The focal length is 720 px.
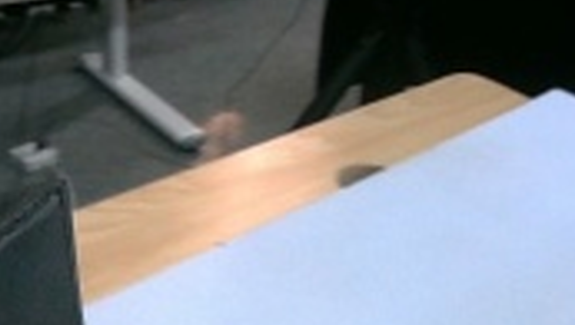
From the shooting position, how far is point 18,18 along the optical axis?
2181 mm

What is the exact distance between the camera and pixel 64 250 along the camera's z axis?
0.086 meters

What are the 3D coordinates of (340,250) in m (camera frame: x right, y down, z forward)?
(0.032, 0.052, 0.419)

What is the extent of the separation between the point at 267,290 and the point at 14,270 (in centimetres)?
31.2

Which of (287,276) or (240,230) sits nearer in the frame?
(287,276)

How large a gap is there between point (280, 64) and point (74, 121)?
66.4cm

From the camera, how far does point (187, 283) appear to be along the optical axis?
0.381 meters

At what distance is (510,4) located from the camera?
1334 mm

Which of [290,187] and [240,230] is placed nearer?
[240,230]

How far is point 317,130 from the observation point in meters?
0.581

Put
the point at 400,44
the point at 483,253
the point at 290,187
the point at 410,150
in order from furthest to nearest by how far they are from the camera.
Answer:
1. the point at 400,44
2. the point at 410,150
3. the point at 290,187
4. the point at 483,253

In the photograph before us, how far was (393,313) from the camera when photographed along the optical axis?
1.238 ft

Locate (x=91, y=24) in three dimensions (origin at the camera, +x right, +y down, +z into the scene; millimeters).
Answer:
(-577, -409, 2216)

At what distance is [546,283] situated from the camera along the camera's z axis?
0.413m

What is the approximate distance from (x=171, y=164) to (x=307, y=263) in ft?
4.095

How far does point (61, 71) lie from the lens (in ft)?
6.385

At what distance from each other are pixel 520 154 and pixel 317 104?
1112 millimetres

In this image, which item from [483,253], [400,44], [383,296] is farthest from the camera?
[400,44]

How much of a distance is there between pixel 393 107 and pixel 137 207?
0.262 m

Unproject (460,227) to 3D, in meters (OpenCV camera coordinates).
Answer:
(0.111, 0.042, 0.453)

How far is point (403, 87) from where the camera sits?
5.518 ft

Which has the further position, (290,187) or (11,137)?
(11,137)

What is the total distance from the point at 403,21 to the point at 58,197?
1562 millimetres
